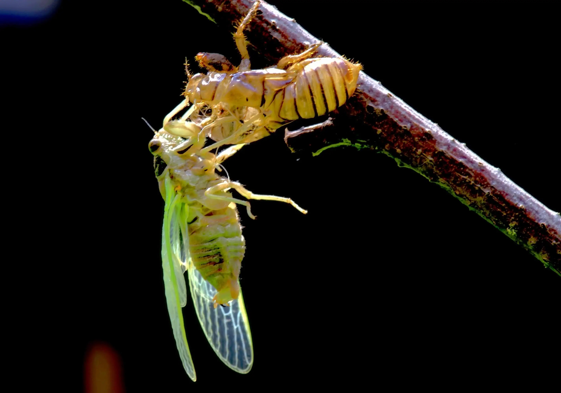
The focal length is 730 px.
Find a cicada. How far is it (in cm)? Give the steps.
Pixel: (202, 242)
Opposite edges: (184, 123), (231, 367)
Apparent size = sqrt((231 - 184)^2 + (367 - 123)^2) = 248 px
True size: about 3.6 cm
Depth = focal length * true size / apparent size = 730 * 3.6 / 248 = 10.6 cm
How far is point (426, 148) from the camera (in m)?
0.093
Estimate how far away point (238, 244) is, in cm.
10.5
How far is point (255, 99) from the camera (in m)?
0.091
